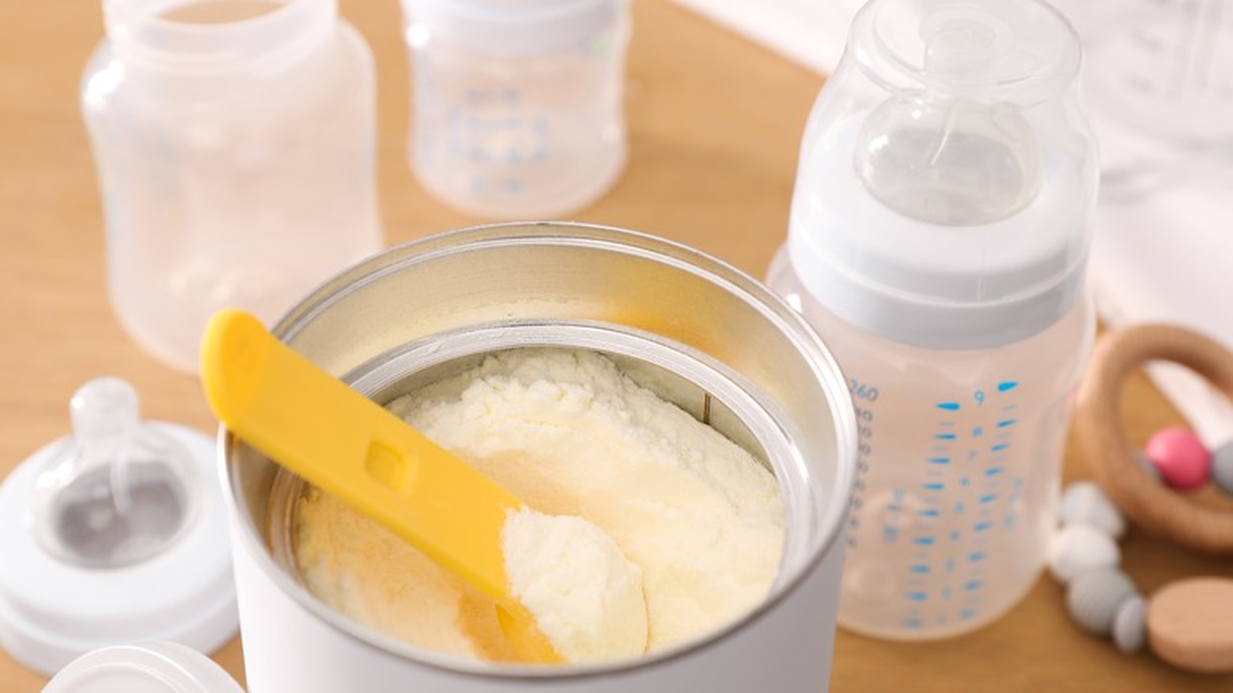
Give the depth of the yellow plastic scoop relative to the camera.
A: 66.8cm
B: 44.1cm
B
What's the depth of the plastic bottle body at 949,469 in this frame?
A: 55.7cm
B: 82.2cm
A
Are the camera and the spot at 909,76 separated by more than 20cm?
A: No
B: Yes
B
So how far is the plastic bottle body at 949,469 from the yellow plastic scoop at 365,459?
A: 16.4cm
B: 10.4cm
A
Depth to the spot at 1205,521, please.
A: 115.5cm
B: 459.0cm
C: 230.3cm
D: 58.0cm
D
